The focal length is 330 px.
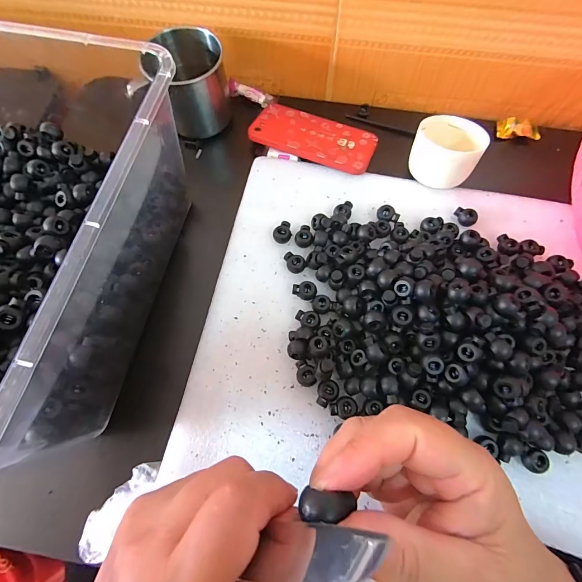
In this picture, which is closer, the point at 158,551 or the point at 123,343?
the point at 158,551

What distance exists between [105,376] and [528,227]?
414 mm

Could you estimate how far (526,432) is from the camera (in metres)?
0.247

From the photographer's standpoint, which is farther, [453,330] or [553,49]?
[553,49]

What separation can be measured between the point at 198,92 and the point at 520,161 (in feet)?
1.255

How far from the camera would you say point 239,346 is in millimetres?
295

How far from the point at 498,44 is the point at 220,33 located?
29.0cm

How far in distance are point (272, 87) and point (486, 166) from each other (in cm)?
28.8

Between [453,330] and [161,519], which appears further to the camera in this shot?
[453,330]

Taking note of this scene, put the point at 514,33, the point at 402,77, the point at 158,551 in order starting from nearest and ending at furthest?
the point at 158,551 < the point at 514,33 < the point at 402,77

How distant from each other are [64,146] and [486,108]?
0.467 meters

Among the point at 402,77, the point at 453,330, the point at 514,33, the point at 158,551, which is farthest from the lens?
the point at 402,77

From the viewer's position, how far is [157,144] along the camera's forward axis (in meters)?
0.328

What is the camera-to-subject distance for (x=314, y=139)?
1.204 ft

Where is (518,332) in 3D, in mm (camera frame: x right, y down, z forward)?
(181, 33, 263)

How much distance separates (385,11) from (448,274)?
268 millimetres

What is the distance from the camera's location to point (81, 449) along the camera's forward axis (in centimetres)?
26.5

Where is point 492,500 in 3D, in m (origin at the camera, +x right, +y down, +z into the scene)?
(0.078, 0.081, 0.128)

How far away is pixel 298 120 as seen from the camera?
1.266ft

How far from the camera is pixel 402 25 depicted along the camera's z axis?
33.3 cm

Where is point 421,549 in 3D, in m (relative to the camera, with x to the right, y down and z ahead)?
(0.046, 0.092, 0.118)

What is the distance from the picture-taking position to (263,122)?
1.245 ft

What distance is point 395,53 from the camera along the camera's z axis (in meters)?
0.357
